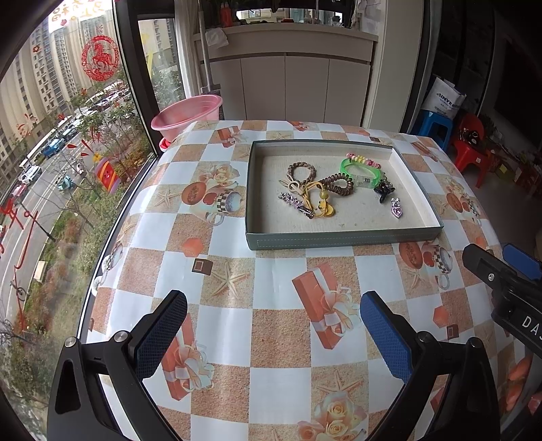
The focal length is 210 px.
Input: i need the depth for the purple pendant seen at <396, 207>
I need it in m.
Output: 0.292
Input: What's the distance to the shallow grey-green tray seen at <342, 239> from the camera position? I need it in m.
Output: 0.249
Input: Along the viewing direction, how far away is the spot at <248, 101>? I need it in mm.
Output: 1279
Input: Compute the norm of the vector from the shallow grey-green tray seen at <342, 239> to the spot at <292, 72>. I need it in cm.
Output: 134.4
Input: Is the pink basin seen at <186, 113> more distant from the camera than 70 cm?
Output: Yep
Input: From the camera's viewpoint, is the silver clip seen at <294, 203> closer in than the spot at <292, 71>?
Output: Yep
